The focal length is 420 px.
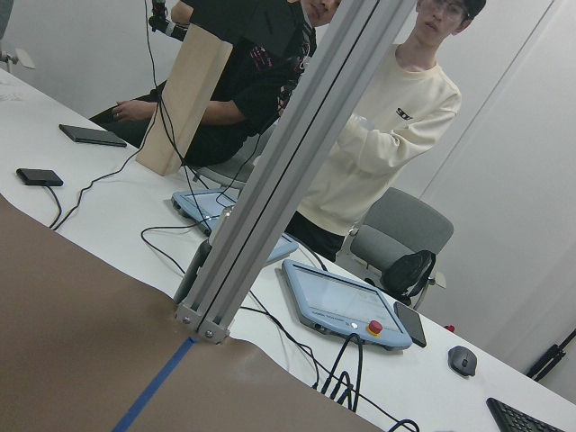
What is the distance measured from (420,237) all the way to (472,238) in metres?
0.315

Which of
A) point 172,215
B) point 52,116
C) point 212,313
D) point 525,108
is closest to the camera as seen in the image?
point 212,313

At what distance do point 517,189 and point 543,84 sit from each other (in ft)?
1.718

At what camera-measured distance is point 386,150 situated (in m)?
1.324

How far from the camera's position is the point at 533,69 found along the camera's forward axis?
2024mm

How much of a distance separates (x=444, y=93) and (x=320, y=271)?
75.7cm

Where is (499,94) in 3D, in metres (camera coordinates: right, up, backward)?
(1.059, 0.618, -2.083)

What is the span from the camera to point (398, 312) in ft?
3.614

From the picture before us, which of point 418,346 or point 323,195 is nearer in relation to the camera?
point 418,346

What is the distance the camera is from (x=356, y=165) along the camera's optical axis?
1.392 metres

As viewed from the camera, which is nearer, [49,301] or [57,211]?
[49,301]

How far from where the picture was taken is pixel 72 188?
34.73 inches

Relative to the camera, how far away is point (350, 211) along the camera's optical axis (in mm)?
1479

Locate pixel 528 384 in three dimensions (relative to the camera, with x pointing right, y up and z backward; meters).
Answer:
(0.657, -0.457, -1.135)

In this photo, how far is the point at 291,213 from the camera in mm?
459

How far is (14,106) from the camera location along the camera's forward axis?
43.18 inches

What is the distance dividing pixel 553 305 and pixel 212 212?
1935 millimetres

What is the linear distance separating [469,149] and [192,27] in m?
1.637

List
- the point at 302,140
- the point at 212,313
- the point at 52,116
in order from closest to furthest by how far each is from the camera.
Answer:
the point at 302,140, the point at 212,313, the point at 52,116

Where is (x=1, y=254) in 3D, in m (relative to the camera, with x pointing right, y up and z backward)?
(-0.326, -0.042, -0.473)

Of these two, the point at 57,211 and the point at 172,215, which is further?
the point at 172,215

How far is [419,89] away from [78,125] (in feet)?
3.450

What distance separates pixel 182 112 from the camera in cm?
112.0
